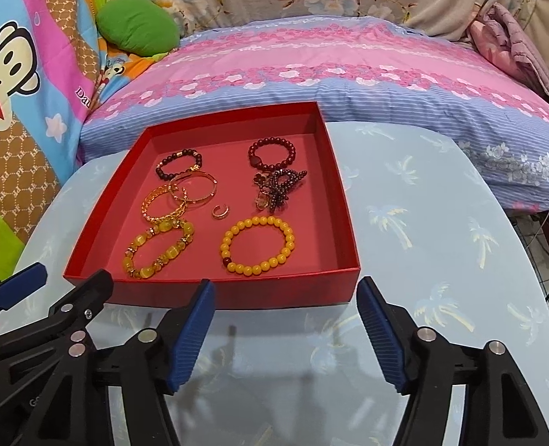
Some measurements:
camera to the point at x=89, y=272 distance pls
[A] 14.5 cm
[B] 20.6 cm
[B] 20.6 cm

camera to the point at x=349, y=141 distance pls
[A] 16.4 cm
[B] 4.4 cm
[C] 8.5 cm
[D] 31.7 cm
[D] 31.7 cm

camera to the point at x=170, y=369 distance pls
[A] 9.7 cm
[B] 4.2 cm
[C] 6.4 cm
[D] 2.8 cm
[C] 6.4 cm

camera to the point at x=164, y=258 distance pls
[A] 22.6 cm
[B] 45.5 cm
[A] 22.6 cm

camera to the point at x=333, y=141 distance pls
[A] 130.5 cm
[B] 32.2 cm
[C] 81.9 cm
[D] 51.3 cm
[B] 32.2 cm

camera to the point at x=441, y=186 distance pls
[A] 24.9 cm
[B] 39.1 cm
[A] 24.9 cm

